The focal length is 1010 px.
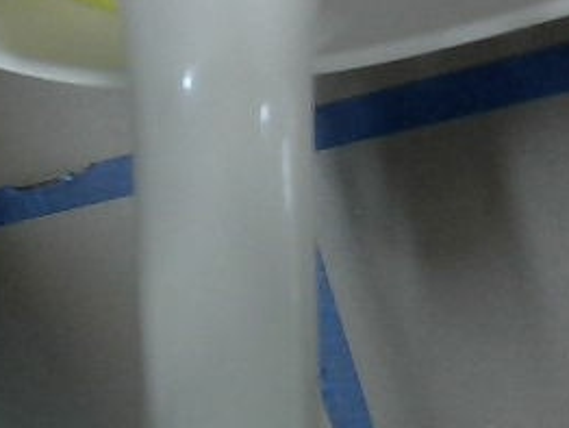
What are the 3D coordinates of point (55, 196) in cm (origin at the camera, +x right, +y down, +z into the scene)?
(-5.4, -0.4, 23.6)

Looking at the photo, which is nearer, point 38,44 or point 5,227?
point 38,44

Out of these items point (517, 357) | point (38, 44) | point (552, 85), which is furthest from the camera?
point (517, 357)

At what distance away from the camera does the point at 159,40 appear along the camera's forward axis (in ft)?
0.392

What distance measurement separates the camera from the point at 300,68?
123mm

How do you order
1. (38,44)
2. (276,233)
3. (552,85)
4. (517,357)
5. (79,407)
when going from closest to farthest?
(276,233), (38,44), (552,85), (517,357), (79,407)

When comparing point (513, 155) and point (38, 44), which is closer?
point (38, 44)

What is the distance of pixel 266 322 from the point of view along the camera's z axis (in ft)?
0.406

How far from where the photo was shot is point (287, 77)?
0.121 metres

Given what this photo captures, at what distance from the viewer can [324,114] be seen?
21.7 cm

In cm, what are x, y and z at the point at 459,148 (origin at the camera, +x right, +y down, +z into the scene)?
(3.6, -1.4, 21.5)

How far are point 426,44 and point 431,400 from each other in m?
0.087

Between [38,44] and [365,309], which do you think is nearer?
[38,44]

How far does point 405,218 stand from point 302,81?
0.103 m

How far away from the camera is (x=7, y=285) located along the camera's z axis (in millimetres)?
248

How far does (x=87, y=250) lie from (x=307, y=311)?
0.124 metres

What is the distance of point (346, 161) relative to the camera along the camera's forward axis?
0.721 ft

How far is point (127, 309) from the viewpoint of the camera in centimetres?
24.4

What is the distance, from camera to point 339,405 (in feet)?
0.800

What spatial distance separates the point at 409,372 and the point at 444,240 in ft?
0.112

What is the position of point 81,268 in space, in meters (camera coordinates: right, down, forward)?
(-0.049, 0.013, 0.242)
